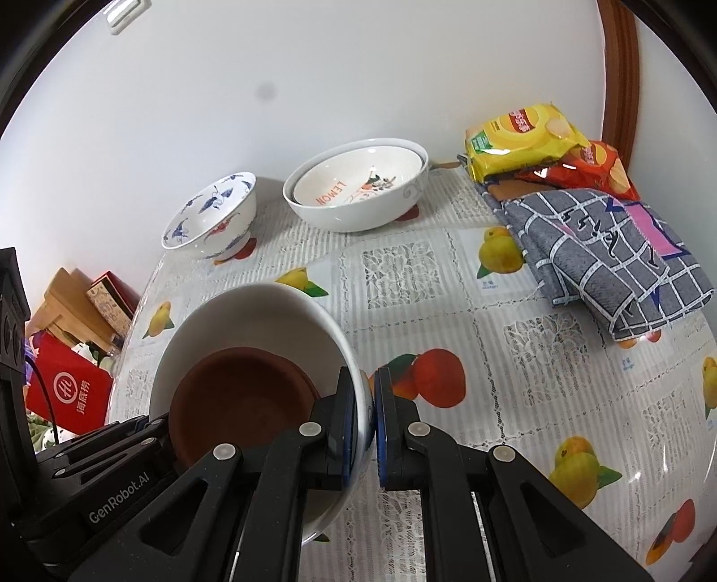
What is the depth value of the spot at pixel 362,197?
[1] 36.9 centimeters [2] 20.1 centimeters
1
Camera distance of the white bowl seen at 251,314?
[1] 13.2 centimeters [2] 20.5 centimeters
1
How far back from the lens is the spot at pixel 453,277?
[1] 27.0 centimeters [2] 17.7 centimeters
1
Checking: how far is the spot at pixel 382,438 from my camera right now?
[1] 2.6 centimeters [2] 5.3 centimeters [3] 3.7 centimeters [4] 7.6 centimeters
4
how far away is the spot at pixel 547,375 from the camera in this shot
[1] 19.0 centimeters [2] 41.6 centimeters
1
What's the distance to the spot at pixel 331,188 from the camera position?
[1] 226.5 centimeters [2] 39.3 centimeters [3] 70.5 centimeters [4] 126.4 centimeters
2
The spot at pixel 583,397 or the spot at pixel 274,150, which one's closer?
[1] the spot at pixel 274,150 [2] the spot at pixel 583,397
2
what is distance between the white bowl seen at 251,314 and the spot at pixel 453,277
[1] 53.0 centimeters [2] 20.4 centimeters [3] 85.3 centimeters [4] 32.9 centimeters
2
